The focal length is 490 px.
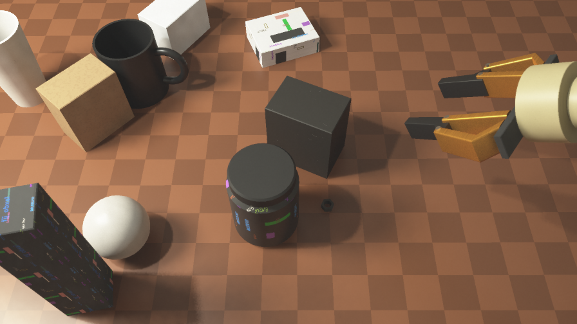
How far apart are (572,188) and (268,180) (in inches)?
14.51

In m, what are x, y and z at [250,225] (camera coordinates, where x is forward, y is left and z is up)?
(0.486, 0.038, -0.063)

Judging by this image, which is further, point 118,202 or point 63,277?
point 118,202

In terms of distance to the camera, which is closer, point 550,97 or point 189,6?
point 550,97

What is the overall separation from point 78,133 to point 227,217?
205mm

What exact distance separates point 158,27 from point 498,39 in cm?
48.5

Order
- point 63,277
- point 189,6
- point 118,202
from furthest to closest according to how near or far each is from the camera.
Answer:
point 189,6 > point 118,202 > point 63,277

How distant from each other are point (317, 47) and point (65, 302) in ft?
1.476

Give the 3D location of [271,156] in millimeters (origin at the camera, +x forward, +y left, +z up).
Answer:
(472, 17, 5)

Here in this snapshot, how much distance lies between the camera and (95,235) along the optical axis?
47.7 centimetres

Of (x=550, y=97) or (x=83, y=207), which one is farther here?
(x=83, y=207)

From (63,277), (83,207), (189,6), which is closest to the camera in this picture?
(63,277)

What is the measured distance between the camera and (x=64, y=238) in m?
0.397

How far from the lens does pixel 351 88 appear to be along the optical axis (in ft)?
2.161

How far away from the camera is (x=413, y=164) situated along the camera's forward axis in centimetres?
58.9

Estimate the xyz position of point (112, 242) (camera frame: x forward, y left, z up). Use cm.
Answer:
(47.8, 17.3, -8.0)

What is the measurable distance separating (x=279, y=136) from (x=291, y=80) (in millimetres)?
64

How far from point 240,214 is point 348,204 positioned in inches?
5.60

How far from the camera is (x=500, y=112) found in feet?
1.253

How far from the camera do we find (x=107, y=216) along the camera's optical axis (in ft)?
1.573

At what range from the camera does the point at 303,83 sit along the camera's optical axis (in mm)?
542

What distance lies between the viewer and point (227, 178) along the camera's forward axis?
46.1cm

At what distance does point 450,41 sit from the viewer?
70.7 centimetres
